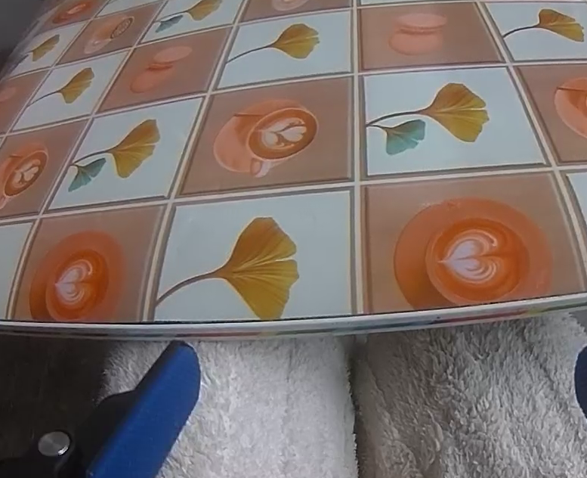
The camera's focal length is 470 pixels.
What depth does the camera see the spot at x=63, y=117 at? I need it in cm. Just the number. 31.8
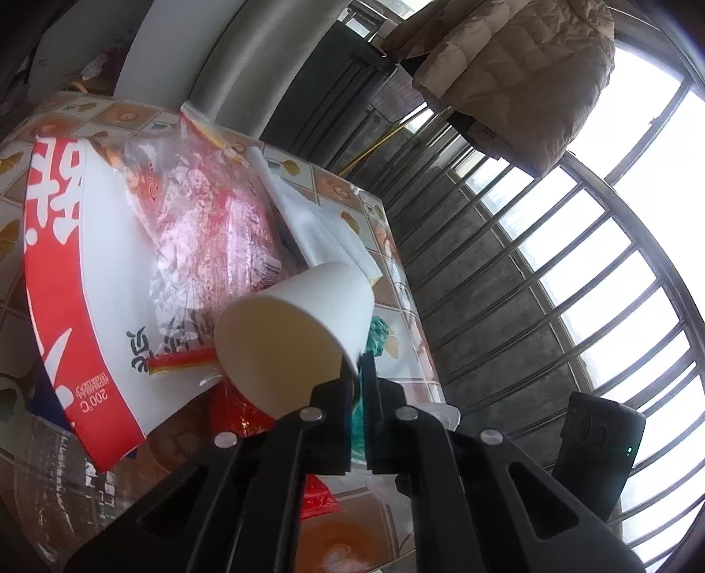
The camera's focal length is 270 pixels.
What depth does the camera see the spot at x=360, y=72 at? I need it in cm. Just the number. 60.2
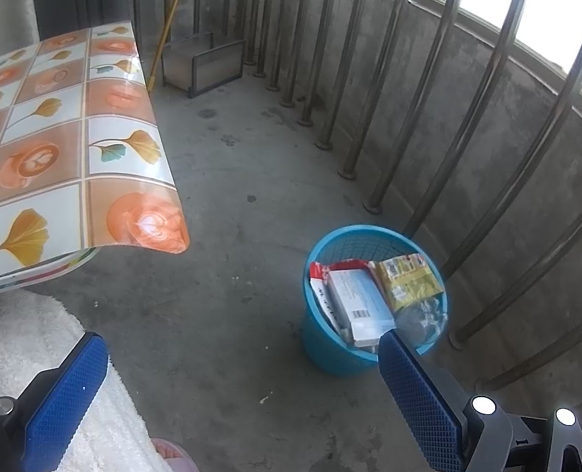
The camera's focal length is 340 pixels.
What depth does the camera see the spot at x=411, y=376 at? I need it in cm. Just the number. 9.1
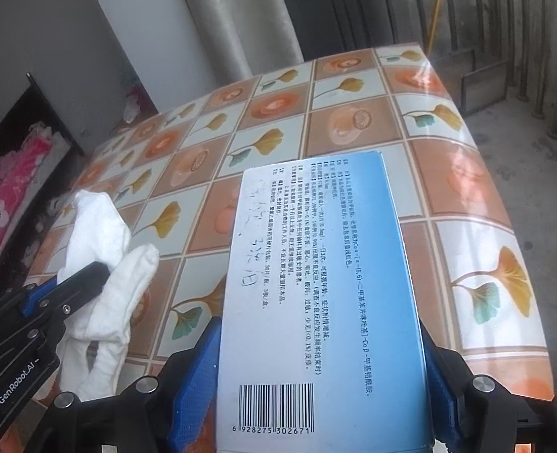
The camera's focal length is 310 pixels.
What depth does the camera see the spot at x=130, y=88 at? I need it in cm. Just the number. 116.8
